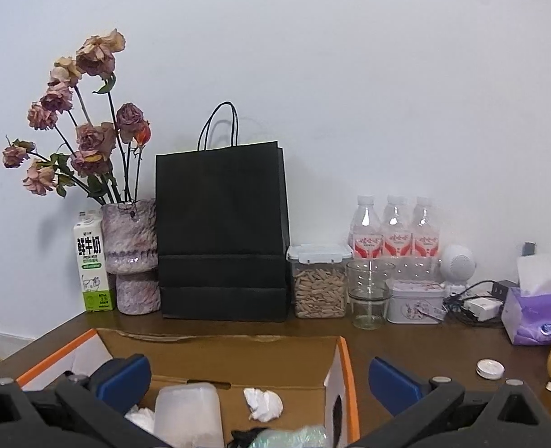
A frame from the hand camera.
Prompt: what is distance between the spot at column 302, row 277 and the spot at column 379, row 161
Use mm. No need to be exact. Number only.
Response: 290

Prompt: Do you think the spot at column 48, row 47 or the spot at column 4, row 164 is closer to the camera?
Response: spot at column 4, row 164

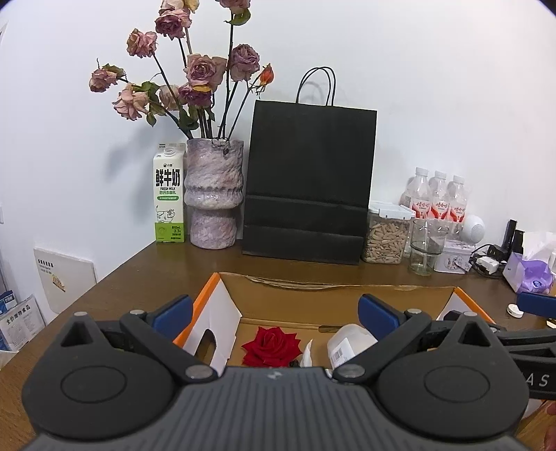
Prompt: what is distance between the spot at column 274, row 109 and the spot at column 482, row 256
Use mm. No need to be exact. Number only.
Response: 669

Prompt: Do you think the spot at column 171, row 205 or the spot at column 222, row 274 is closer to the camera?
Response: spot at column 222, row 274

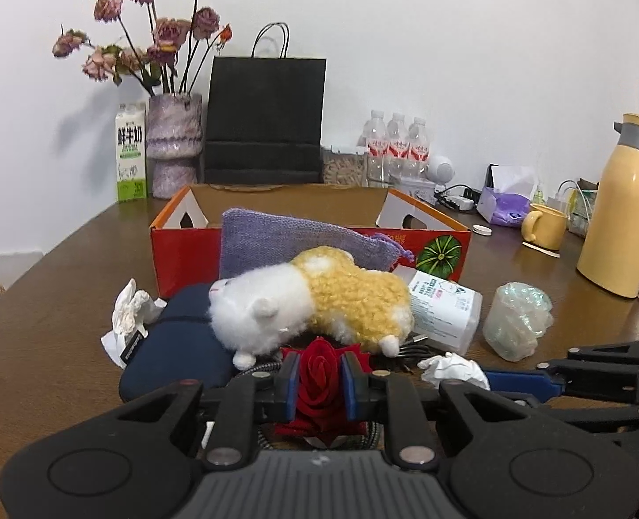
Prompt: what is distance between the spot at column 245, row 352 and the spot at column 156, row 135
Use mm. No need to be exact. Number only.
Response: 624

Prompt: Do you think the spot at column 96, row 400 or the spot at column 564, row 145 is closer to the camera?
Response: spot at column 96, row 400

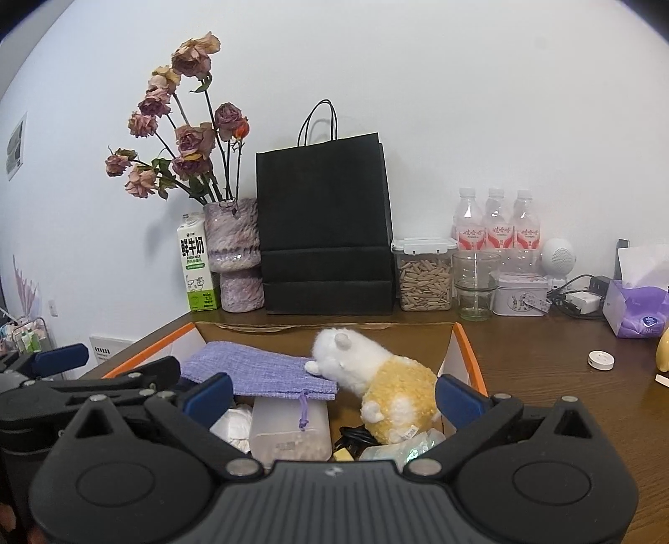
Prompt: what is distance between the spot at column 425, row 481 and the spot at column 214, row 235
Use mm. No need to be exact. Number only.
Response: 640

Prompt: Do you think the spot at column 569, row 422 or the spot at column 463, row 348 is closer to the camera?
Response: spot at column 569, row 422

